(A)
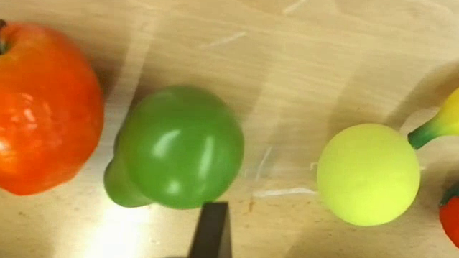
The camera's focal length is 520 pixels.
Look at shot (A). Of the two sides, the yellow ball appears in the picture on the right.
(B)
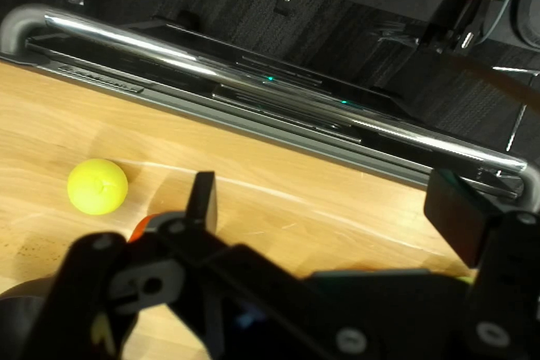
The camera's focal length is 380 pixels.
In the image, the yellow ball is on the left.
